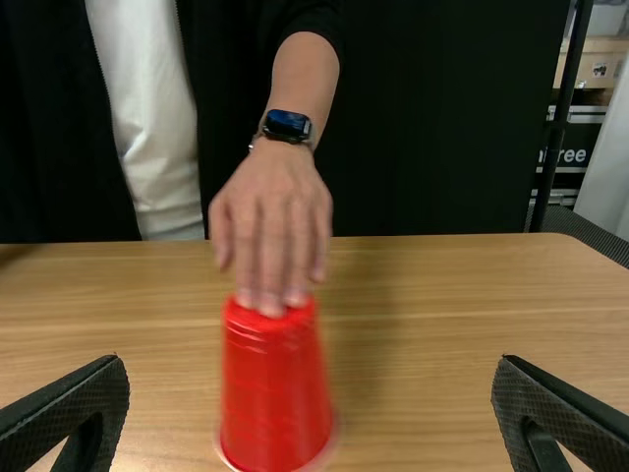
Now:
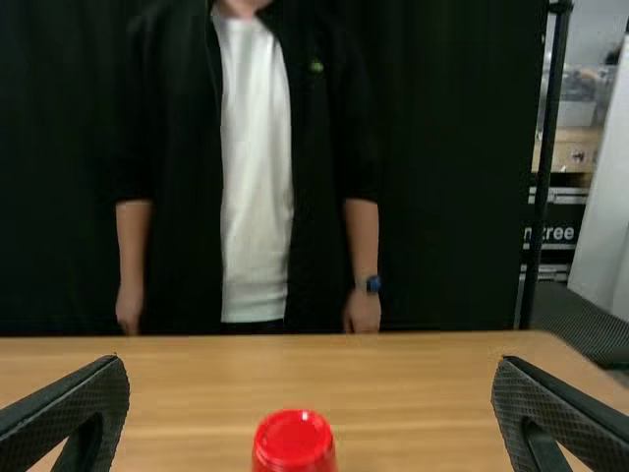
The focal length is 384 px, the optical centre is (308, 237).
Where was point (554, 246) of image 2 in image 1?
[564, 169]
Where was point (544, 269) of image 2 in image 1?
[552, 194]
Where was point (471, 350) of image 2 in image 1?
[483, 250]
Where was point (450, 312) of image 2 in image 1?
[458, 222]
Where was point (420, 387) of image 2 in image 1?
[429, 283]
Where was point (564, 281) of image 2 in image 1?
[571, 206]
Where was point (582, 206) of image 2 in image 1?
[598, 125]
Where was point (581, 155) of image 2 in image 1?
[603, 69]
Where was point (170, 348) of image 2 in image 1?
[161, 252]
